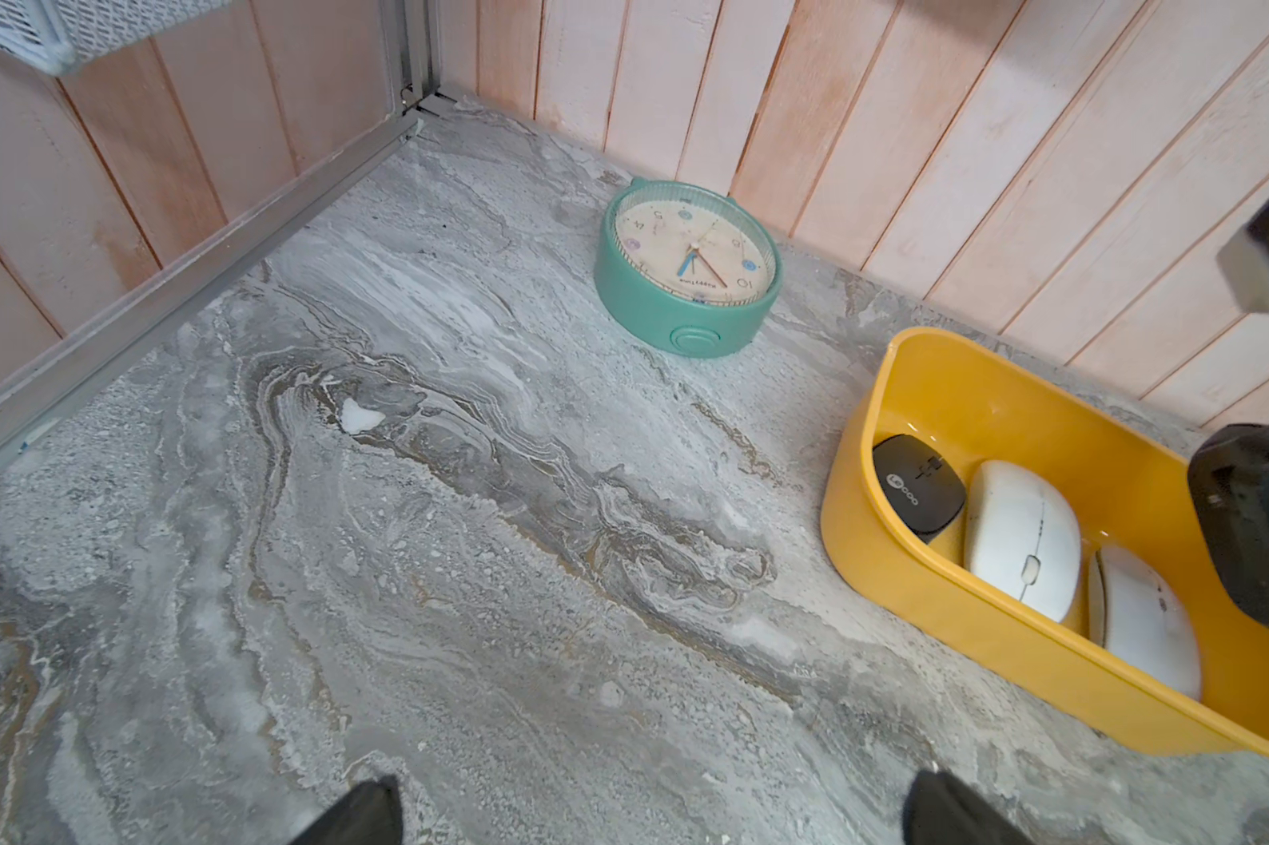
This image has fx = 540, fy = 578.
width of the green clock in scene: 11.4 cm
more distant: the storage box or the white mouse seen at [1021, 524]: the storage box
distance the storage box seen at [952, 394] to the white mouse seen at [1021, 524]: 8.7 cm
